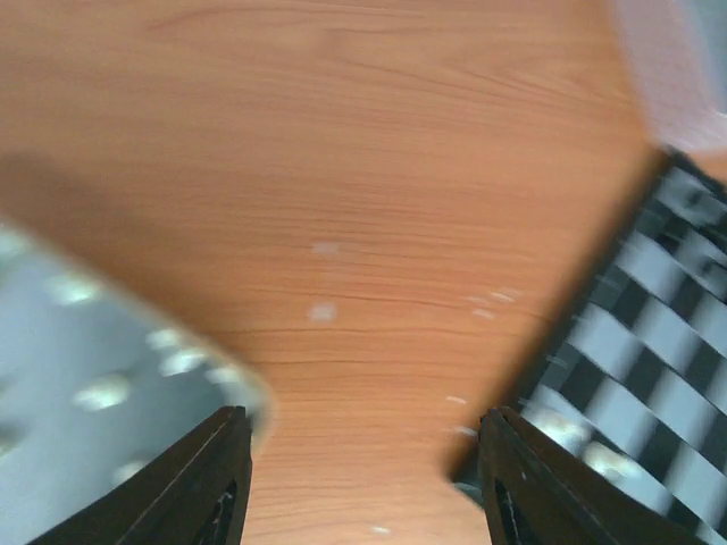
Of point 333,59 and point 331,386, the one with the larger depth is point 333,59.
The scene depth at point 546,358 is twenty-six centimetres.
Of point 350,36 and point 31,408, the camera is farther from point 350,36.
The direct distance between point 333,59 and point 546,358 works out to twenty-three centimetres.
Point 387,61 appears at a camera distance of thirty centimetres.
